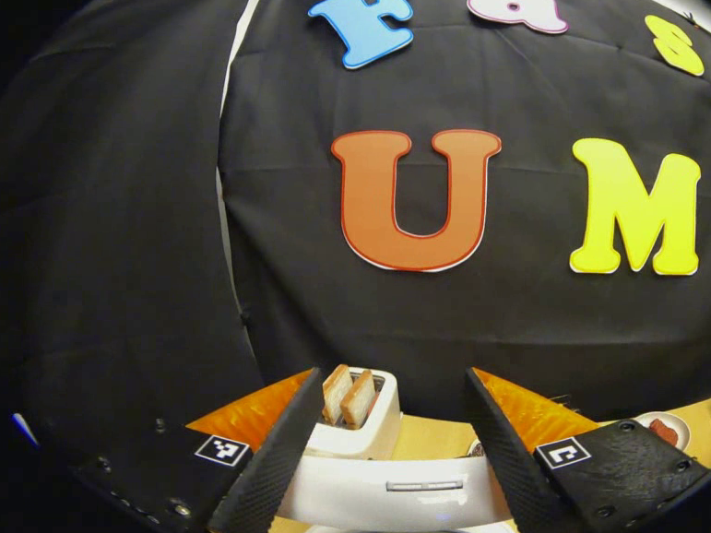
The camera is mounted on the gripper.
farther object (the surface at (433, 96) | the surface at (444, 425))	The surface at (444, 425).
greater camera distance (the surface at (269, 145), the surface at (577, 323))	The surface at (269, 145).
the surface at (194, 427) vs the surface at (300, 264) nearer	The surface at (194, 427).
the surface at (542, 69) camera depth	34.0 cm.
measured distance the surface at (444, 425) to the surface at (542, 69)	83.8 cm.
